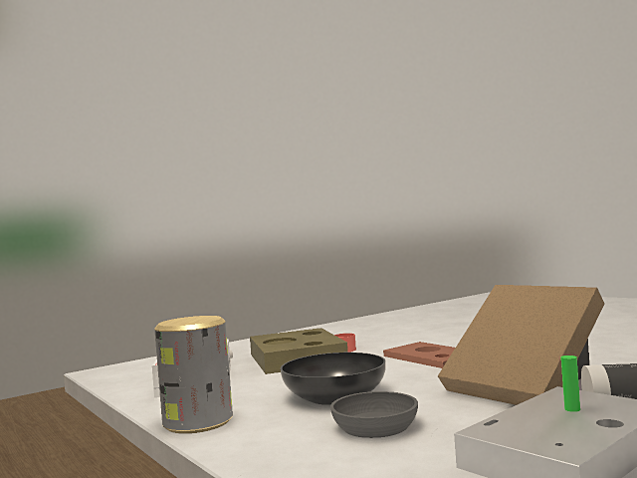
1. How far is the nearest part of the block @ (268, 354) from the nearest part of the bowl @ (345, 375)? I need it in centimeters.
9.5
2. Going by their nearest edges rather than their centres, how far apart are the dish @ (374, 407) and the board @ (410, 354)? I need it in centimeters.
18.9
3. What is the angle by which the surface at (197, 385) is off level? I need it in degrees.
90
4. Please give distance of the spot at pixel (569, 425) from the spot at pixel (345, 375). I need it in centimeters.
23.7
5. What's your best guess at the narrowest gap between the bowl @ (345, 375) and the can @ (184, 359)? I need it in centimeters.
6.1
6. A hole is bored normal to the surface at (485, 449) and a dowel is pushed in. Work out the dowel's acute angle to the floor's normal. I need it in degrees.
90
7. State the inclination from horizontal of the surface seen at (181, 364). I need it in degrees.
90
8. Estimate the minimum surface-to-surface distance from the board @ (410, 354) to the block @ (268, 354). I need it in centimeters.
5.8
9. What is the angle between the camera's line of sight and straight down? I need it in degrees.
89
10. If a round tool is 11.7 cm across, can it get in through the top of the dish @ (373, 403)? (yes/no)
no
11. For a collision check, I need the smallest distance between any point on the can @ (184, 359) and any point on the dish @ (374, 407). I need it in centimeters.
11.3
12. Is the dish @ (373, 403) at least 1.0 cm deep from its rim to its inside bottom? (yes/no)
yes
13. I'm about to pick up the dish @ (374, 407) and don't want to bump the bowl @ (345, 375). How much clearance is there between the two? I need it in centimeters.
1.6
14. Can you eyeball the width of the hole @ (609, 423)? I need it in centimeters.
2.0
